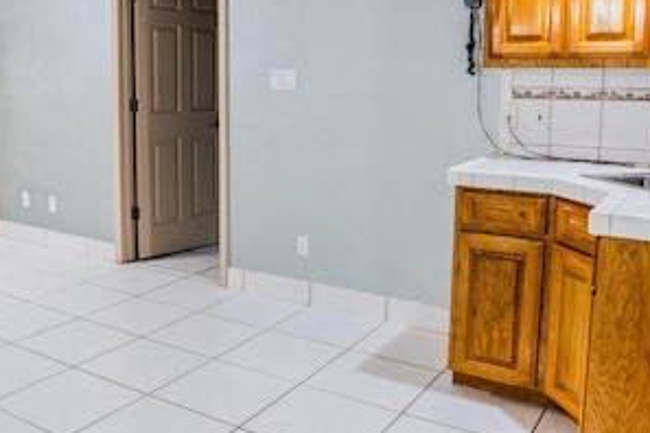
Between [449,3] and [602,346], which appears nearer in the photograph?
[602,346]

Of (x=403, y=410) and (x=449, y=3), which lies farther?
(x=449, y=3)

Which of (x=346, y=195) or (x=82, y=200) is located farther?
(x=82, y=200)

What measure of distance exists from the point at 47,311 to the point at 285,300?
1352 mm

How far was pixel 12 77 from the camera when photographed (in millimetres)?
5197

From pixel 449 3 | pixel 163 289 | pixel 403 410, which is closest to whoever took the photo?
pixel 403 410

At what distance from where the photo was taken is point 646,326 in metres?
2.18

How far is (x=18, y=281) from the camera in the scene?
4.36 metres

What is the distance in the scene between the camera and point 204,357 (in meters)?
3.32

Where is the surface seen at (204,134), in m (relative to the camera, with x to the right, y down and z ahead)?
(-0.91, -0.62, 5.32)

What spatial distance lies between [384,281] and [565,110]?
122cm

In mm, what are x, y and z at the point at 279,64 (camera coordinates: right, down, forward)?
(-265, -856, 4005)

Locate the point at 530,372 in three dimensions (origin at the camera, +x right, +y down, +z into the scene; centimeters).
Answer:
(77, 59, 298)

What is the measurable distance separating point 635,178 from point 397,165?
1125mm

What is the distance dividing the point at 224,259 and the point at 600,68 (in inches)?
89.6

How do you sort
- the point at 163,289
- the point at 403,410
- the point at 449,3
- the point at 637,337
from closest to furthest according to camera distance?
the point at 637,337 < the point at 403,410 < the point at 449,3 < the point at 163,289

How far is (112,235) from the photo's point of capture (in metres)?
4.87

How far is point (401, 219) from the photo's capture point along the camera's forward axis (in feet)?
12.5

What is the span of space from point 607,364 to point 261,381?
1395 millimetres

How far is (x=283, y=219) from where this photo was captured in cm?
416

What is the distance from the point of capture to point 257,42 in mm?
4055

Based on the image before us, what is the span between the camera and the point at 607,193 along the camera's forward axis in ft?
8.37

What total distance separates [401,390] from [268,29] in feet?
6.82
